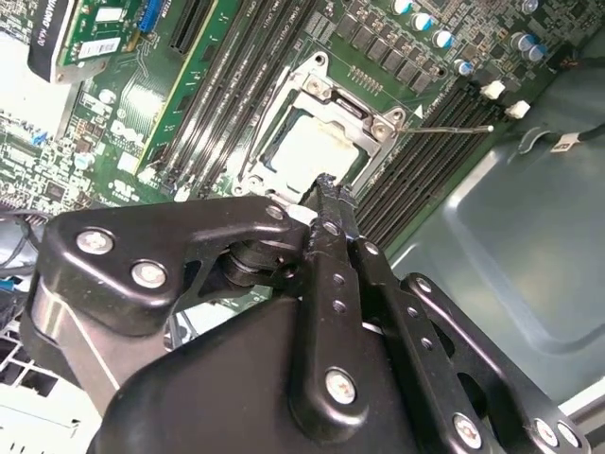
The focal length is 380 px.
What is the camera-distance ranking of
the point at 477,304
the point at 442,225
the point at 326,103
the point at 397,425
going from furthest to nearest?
the point at 442,225 → the point at 326,103 → the point at 477,304 → the point at 397,425

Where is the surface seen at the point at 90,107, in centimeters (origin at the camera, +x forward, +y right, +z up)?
(21.8, -12.3, 6.9)

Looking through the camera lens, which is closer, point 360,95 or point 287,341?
point 287,341

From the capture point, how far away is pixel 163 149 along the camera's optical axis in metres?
0.217

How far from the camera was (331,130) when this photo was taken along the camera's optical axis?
0.718ft

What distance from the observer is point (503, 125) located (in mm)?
224

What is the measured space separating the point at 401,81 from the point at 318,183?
0.317 feet

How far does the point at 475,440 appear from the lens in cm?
6.3

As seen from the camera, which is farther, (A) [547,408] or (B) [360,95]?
(B) [360,95]

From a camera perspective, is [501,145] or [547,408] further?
[501,145]

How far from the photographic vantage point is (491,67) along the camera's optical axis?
20.5 centimetres

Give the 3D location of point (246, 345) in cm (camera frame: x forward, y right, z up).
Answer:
(7.0, -1.0, -2.2)

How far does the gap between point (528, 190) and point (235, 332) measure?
7.40 inches

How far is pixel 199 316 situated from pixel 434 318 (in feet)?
0.811

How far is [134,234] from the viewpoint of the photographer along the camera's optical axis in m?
0.077

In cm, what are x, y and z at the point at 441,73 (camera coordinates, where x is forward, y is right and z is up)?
(21.0, 8.0, 8.6)

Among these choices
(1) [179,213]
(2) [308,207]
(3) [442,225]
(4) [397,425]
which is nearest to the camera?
(4) [397,425]

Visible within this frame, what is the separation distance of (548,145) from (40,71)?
0.795ft

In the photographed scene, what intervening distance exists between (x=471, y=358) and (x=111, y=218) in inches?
3.72

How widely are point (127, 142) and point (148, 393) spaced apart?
209 millimetres

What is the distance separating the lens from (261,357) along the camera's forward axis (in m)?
0.069

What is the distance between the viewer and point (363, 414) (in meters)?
0.060

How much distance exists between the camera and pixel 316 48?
0.203m
